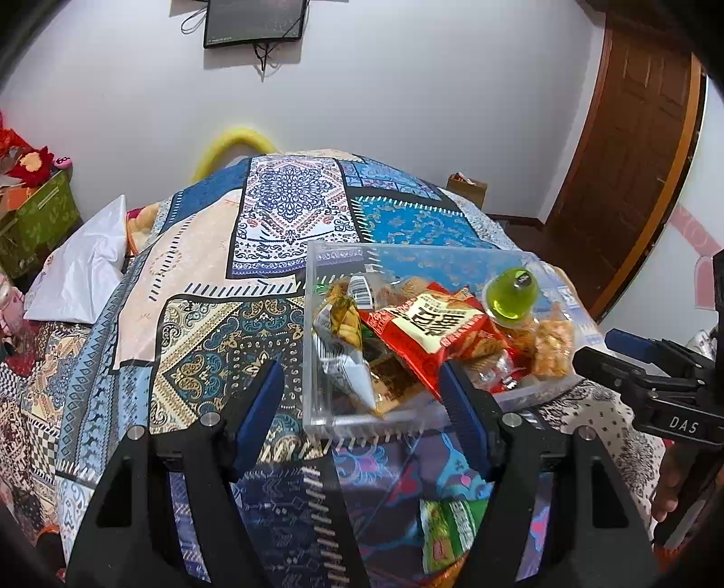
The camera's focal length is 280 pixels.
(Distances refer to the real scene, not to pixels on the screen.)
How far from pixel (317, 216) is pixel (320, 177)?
9.9 cm.
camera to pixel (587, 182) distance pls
134.9 cm.
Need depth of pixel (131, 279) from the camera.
31.4 cm.
